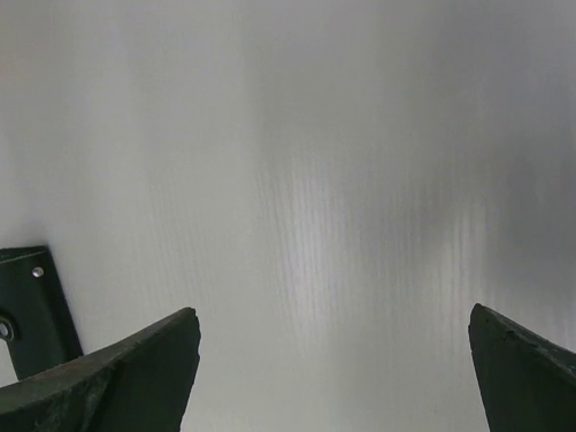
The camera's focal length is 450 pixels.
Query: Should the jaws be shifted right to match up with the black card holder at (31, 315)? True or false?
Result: false
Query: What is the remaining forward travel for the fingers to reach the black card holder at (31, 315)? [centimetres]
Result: 9 centimeters
